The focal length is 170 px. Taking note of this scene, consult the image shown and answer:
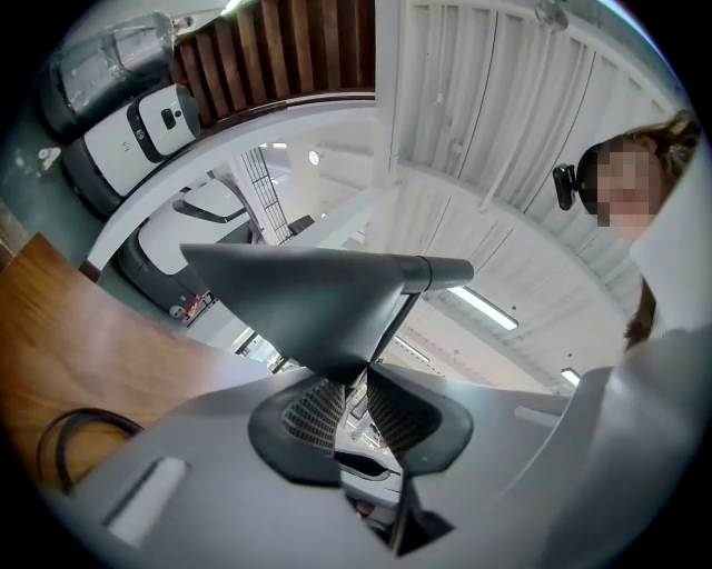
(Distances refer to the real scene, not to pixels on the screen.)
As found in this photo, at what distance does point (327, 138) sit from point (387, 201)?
483.1 cm

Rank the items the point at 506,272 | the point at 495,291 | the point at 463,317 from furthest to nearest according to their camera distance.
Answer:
the point at 463,317, the point at 495,291, the point at 506,272

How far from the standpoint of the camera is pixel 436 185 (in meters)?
1.396

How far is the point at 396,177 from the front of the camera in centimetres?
169.5

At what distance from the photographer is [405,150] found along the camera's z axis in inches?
58.86

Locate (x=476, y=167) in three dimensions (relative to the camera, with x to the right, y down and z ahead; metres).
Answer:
(1.128, -1.074, 1.165)

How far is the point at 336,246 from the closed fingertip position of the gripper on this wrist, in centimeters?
149.0

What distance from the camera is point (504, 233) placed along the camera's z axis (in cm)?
138.7

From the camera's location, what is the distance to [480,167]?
3.755 ft

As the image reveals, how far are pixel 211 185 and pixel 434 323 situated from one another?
4097 millimetres

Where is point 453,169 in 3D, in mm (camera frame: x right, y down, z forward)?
(973, -1123, 1330)

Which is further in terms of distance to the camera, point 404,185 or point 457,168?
point 404,185

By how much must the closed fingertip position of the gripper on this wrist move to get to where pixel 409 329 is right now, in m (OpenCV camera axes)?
(1.531, 1.249, 4.348)

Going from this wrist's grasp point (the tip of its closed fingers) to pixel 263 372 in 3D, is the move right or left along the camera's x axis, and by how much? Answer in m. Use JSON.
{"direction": "left", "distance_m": 0.470}

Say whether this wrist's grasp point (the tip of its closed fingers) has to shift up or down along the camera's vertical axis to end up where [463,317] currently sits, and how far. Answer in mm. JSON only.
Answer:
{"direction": "down", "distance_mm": 547}

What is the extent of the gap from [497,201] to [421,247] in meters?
1.245

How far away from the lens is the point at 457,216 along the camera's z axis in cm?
165.6

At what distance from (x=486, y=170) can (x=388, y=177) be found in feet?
3.203

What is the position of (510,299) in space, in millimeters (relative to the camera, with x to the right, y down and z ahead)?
(2100, 225, 1787)

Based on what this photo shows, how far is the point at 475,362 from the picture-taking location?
3305 millimetres

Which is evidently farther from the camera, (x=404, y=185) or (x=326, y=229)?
(x=404, y=185)

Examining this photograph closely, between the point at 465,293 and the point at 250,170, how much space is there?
23.397ft

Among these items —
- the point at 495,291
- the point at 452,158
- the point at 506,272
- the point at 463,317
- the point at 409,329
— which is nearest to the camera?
the point at 452,158

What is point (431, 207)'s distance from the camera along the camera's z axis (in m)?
1.807

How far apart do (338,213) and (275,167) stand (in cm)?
676.2

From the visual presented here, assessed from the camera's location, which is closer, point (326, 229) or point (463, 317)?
point (326, 229)

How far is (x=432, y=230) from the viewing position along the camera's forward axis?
2026 millimetres
